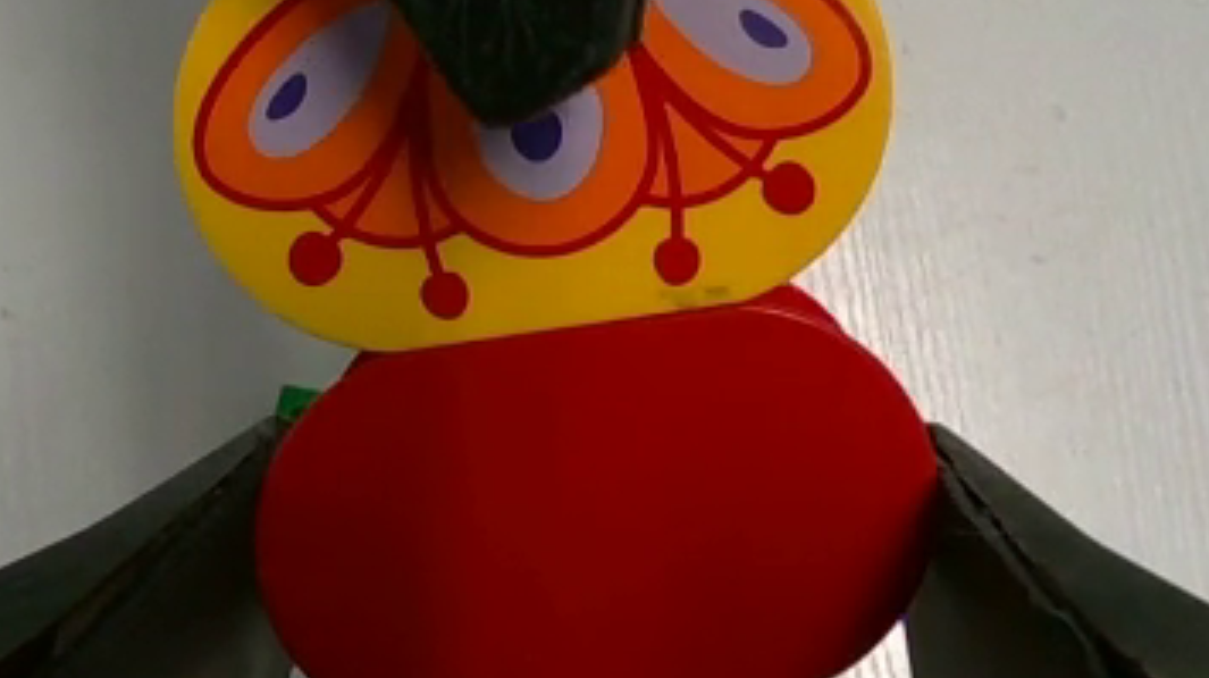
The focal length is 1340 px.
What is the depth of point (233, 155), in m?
0.115
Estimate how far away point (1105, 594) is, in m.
0.096
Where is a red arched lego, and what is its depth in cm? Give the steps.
Pixel: (546, 540)
Edge pixels: (262, 591), (934, 480)
Size in the image = sqrt((934 - 262)^2 + (591 - 480)^2) = 681 px
True size ≈ 6.3 cm
Distance from the camera = focal length * true size / size in the image = 1340 * 6.3 / 681 = 12.4 cm
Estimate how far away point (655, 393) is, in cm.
12.0
